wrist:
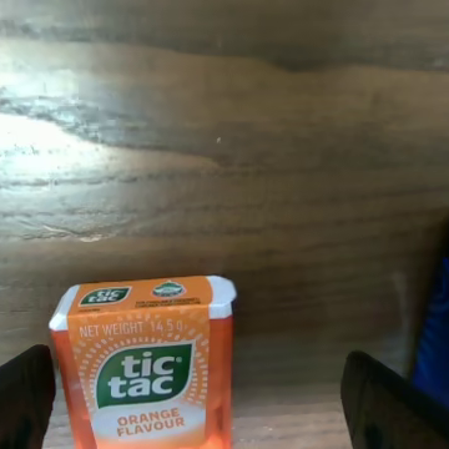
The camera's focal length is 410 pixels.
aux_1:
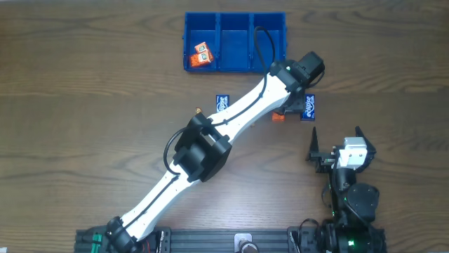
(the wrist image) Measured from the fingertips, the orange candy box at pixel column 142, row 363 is 17 millimetres away.
